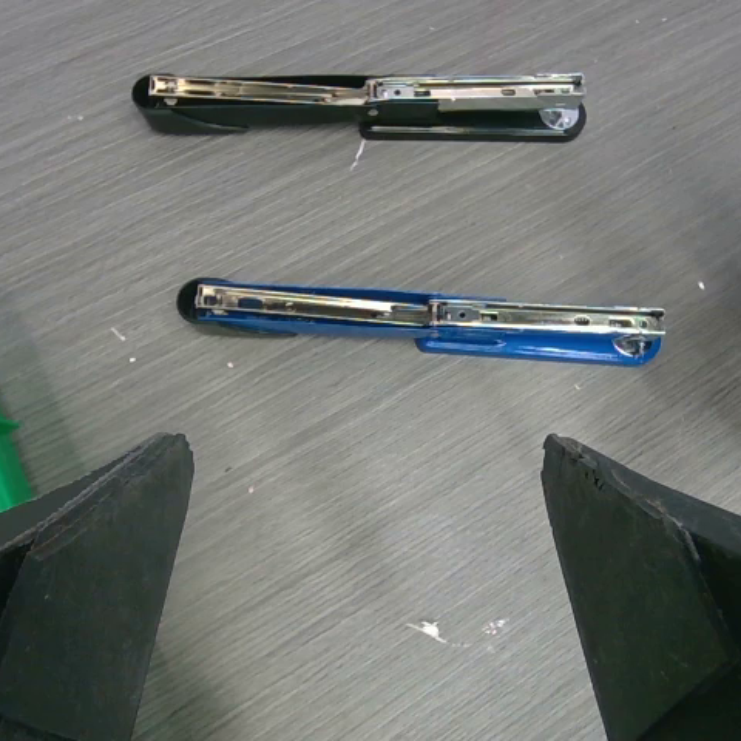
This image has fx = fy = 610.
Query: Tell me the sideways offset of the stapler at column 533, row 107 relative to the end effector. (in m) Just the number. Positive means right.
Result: 0.106
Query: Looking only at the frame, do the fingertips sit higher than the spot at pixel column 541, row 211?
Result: no
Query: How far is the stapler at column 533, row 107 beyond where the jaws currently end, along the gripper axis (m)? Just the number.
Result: 0.299
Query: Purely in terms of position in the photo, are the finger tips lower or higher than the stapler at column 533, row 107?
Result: lower
